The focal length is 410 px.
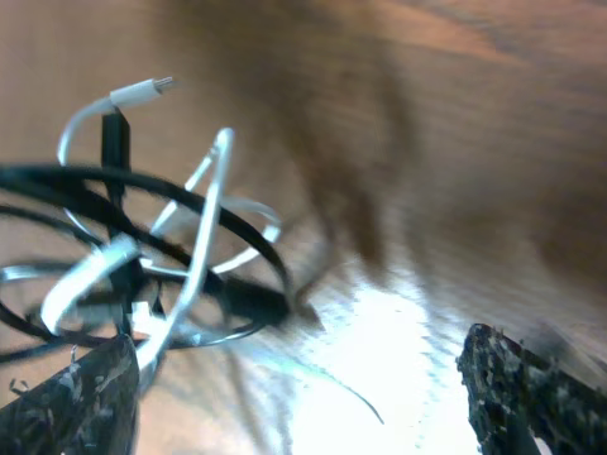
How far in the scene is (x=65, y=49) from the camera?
27.0cm

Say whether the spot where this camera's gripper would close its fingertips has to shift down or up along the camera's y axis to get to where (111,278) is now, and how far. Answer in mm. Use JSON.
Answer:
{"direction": "up", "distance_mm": 18}

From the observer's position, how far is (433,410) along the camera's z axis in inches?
5.48

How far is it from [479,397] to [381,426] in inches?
3.20

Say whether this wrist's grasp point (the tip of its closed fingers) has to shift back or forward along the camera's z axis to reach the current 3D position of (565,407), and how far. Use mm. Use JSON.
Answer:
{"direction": "back", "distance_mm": 34}

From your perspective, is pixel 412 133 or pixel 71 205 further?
pixel 412 133

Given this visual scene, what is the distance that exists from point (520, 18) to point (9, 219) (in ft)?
1.150

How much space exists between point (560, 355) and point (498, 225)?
4.1cm

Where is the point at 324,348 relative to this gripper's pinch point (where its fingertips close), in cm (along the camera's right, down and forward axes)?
(1.2, 1.3, 6.7)

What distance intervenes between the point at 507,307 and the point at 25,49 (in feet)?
1.181

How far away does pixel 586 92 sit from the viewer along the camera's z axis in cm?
11.9

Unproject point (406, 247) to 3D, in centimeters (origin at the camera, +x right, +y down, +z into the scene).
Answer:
(3.6, 0.7, 14.5)

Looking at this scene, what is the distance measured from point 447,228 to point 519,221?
0.070 ft

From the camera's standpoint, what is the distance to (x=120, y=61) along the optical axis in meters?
0.236

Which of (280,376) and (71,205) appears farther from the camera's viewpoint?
(280,376)

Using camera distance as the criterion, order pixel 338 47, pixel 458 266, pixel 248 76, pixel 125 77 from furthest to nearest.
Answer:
pixel 125 77 > pixel 248 76 > pixel 338 47 > pixel 458 266

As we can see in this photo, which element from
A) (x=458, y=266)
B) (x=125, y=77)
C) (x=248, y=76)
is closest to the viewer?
(x=458, y=266)

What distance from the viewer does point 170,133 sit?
0.212 metres

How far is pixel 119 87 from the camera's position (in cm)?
23.6

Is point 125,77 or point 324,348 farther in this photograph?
point 125,77

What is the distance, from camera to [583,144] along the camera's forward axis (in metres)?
0.119

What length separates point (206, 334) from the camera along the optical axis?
0.192 m

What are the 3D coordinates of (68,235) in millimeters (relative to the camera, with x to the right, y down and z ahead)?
(-153, 5, 261)

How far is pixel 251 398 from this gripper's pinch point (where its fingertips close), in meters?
0.096

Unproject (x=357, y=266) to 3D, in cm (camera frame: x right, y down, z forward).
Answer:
(2.0, 1.4, 15.5)

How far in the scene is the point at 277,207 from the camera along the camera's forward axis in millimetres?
175

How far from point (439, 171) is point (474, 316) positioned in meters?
0.049
